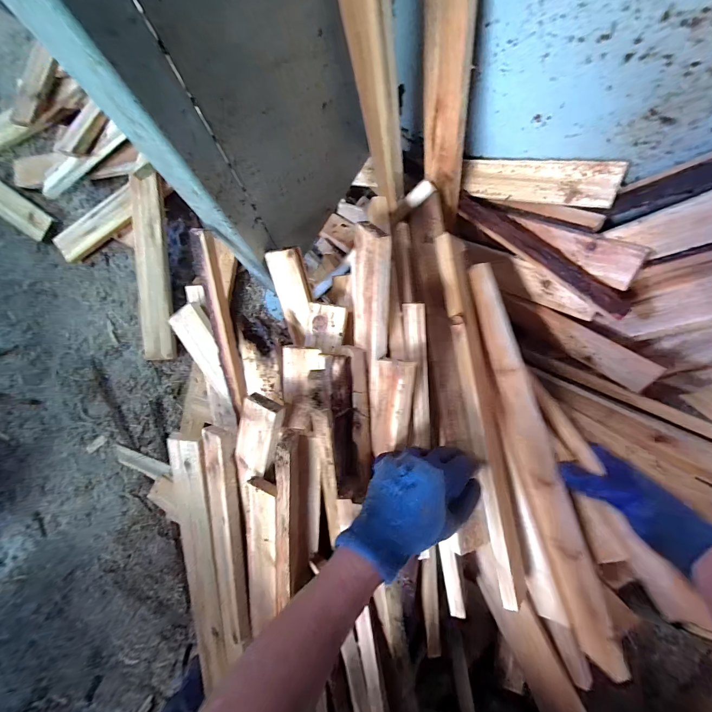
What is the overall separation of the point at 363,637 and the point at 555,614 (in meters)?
0.24

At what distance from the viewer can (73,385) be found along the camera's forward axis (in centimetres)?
62.0

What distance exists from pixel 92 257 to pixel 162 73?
60.7 cm

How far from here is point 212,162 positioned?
0.27 m

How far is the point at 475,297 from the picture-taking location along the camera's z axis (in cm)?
43.9

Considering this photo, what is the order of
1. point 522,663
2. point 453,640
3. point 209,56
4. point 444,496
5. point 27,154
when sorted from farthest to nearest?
1. point 27,154
2. point 453,640
3. point 522,663
4. point 444,496
5. point 209,56

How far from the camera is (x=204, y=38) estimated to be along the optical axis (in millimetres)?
216

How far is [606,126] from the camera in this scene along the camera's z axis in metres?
0.38

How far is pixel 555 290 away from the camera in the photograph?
46.3 cm

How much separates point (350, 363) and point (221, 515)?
26.4 centimetres

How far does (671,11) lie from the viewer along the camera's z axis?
10.86 inches

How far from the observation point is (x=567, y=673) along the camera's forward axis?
0.40 m

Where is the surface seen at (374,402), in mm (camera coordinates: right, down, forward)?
(23, 59, 400)

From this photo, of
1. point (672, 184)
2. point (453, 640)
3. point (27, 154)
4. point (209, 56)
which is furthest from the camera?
point (27, 154)

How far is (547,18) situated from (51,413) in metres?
0.87

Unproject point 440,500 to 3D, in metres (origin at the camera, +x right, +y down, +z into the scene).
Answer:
(0.082, 0.139, 0.307)

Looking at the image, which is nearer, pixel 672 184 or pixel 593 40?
pixel 593 40

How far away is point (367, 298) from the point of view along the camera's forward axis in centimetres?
37.0

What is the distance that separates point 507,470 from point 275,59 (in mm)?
514

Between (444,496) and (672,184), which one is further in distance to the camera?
(672,184)

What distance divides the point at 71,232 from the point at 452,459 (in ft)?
2.51

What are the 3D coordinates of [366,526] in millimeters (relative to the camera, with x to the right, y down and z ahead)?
(10, 167, 313)
